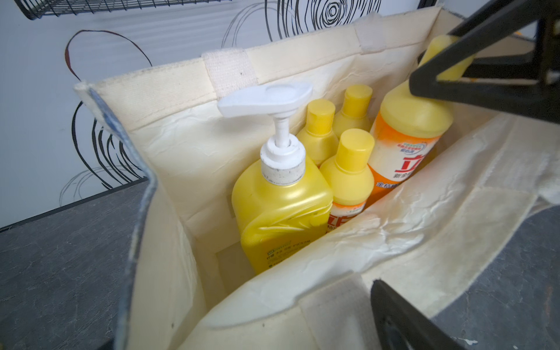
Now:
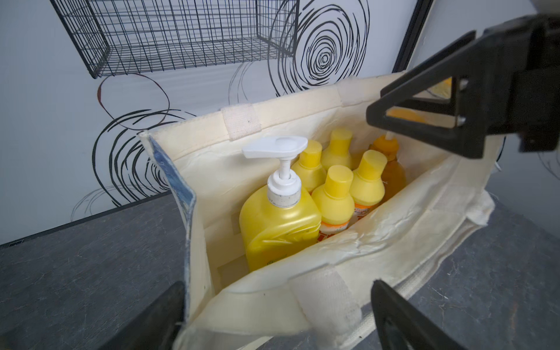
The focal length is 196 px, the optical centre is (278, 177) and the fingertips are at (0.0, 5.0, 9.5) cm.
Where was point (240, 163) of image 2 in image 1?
[231, 130]
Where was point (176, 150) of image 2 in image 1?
[141, 113]
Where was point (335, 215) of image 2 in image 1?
[349, 194]
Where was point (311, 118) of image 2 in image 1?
[322, 70]
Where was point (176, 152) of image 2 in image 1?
[141, 116]
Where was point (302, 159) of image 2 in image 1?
[309, 125]
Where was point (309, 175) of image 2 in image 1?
[318, 144]
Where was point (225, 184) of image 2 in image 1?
[216, 159]
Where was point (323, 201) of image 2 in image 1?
[334, 176]
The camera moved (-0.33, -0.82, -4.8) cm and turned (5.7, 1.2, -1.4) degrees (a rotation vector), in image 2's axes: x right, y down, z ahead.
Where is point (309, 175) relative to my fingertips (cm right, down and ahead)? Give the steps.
In image 1: (318, 144)
Lens distortion: small, but non-square pixels can throw off triangulation
Depth by eye ≈ 25.5 cm
Right of the camera = (x − centre x) × depth ÷ focal length = (309 − 278) × 25.5 ÷ 196 = 4.0 cm
Down from the camera = (y − centre y) × depth ÷ focal length = (175 − 177) × 25.5 ÷ 196 = -0.3 cm
From the fingertips = (right, down, depth) − fingertips = (4.0, -0.3, 25.5) − (0.0, 5.0, 9.5) = (4.0, -5.3, 16.0) cm
If I closed now, would that point be between the fingertips? no
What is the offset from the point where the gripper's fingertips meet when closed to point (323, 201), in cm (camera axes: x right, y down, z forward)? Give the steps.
In image 1: (334, 176)
Lens distortion: small
Without the rotation = (334, 176) rotated by (-5.7, -1.2, 1.4) degrees = (330, 197)
Parallax in x = 330 − 323 = 7 px, too small to triangulate
Depth by eye ≈ 22.9 cm
Right of the camera = (x − centre x) × depth ÷ focal length = (323 − 278) × 22.9 ÷ 196 = 5.3 cm
Down from the camera = (y − centre y) × depth ÷ focal length = (201 − 177) × 22.9 ÷ 196 = 2.8 cm
From the fingertips = (right, down, depth) − fingertips = (5.3, 2.8, 22.9) − (0.0, 5.0, 9.5) = (5.3, -2.2, 13.4) cm
If I closed now, would that point be between the fingertips? no
